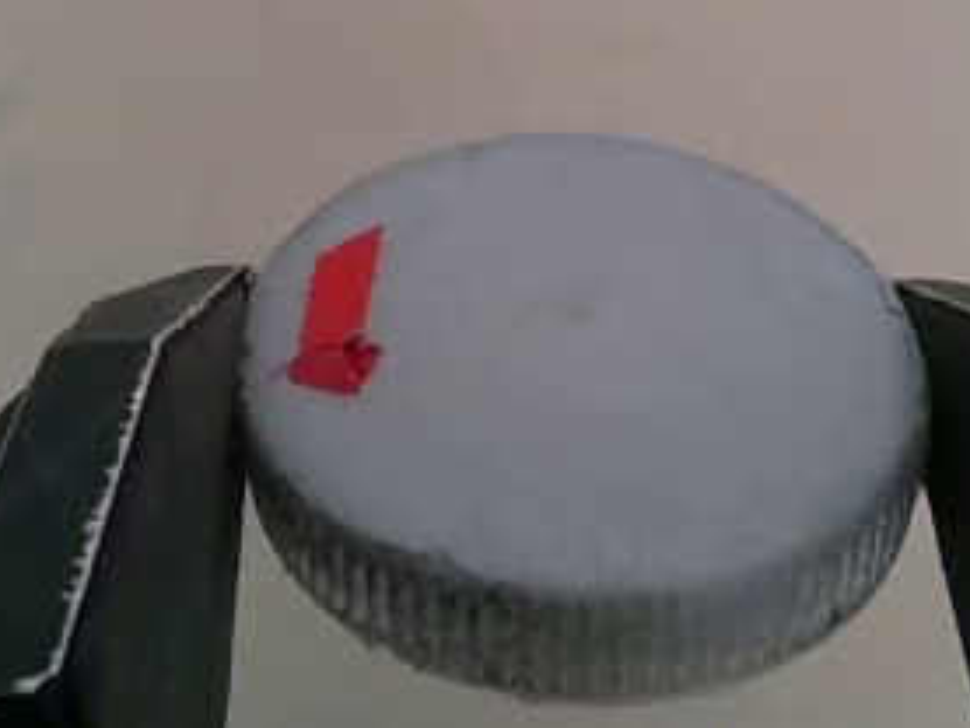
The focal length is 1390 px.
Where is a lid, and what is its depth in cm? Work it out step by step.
Position in the image: (583, 397)
Edge pixels: (243, 418), (926, 418)
Size in pixels = 926 - 243 = 683 px
Real size ≈ 4.3 cm
Distance = focal length × real size / size in pixels = 1390 × 4.3 / 683 = 8.8 cm
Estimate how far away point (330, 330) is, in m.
0.09
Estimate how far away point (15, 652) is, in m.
0.06
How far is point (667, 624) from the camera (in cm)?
7.6
